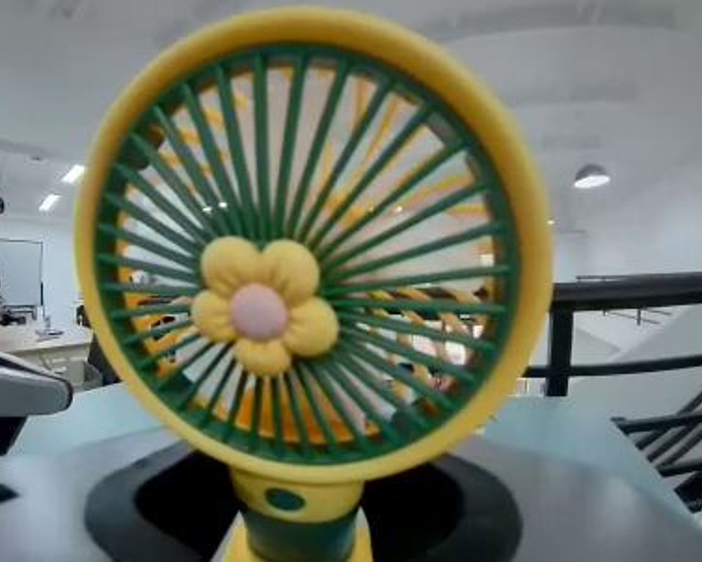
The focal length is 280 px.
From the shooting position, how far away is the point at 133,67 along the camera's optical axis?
1.76 meters

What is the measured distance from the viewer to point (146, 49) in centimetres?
181.7

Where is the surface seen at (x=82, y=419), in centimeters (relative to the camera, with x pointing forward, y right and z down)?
(41.6, -57.4, 31.9)

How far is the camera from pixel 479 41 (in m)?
2.50

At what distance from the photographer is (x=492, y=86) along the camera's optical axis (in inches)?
127.88

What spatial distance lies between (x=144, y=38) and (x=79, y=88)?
3.047ft

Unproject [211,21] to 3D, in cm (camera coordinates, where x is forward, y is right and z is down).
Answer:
(181.0, -120.0, -242.7)

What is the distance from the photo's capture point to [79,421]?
407 mm

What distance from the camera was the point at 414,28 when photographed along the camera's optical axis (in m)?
2.40

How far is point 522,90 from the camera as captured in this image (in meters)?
3.22

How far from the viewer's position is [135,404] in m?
0.54

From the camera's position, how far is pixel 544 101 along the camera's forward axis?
11.013 feet

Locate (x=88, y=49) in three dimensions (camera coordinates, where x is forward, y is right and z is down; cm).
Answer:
(132.8, -216.9, -202.3)
